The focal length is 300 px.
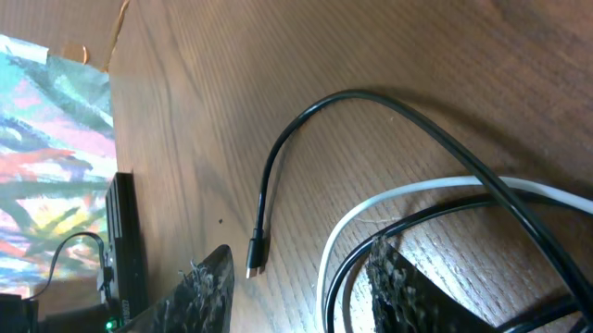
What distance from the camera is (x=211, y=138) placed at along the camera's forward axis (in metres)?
0.27

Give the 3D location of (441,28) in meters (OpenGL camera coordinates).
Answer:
(0.063, 0.059, -0.128)

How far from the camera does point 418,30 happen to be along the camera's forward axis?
135 millimetres

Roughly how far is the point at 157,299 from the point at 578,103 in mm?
364

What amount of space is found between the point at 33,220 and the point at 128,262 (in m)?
0.90

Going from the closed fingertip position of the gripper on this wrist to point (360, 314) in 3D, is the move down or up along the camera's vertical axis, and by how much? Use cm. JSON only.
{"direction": "down", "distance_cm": 3.6}

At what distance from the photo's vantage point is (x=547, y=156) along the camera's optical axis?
0.10 metres

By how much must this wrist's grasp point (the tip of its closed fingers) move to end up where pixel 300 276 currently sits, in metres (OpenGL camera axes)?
(0.004, -0.029, -0.076)

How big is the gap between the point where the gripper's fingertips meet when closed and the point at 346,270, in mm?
59

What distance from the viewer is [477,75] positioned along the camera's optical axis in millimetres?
115

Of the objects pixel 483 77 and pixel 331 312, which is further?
pixel 331 312

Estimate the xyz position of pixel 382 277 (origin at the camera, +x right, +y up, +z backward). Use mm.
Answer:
(24, -31, -81)

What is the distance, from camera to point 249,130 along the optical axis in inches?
8.85

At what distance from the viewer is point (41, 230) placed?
3.334ft

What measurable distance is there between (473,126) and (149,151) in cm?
37.4

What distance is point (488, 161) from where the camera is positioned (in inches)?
4.31

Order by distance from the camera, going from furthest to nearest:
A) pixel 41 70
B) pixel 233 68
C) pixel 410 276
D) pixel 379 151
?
pixel 41 70
pixel 233 68
pixel 379 151
pixel 410 276

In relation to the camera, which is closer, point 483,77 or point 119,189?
point 483,77

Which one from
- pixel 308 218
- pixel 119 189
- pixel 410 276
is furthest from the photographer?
pixel 119 189

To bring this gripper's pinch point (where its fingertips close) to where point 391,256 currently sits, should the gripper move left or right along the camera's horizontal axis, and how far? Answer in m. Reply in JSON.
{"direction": "right", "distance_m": 0.027}

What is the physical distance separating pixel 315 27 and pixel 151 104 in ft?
0.98

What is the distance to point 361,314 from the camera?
0.461 feet

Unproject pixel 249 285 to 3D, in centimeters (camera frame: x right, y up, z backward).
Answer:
(-3.0, -8.2, -20.5)

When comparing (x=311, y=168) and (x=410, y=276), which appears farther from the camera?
(x=311, y=168)

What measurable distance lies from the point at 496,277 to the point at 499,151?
45mm

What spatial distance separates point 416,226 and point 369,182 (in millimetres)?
30

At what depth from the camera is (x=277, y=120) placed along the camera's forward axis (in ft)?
0.67
